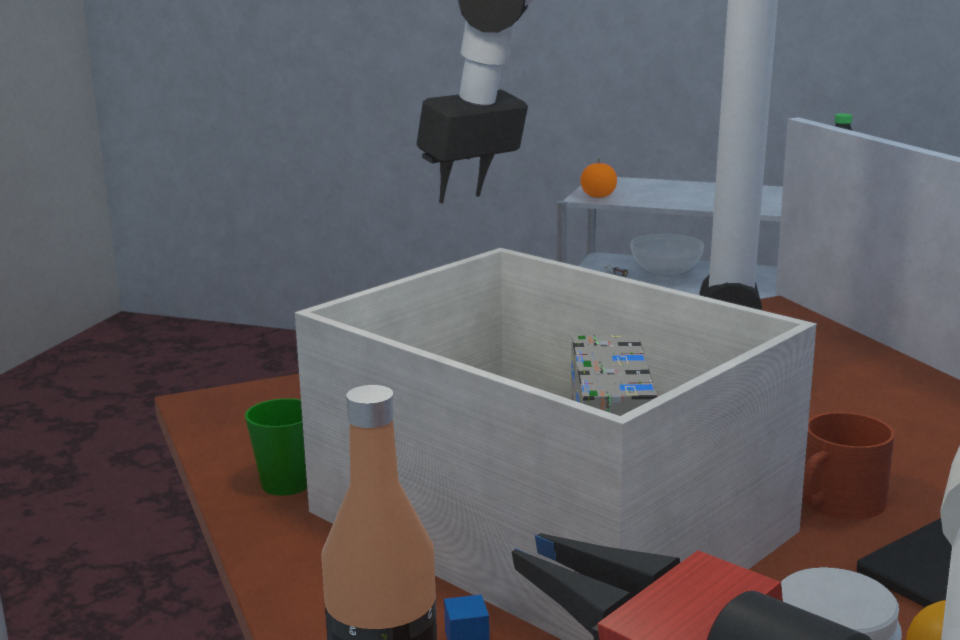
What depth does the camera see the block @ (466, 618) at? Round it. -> 100 cm
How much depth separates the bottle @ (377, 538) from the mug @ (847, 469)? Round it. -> 42 cm
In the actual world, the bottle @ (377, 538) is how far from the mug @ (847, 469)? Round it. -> 61 cm
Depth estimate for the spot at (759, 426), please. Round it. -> 108 cm
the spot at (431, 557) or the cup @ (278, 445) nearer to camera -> the spot at (431, 557)
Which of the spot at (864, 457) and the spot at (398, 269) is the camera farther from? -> the spot at (398, 269)
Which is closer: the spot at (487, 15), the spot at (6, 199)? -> the spot at (487, 15)
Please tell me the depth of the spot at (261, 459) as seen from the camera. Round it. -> 127 cm
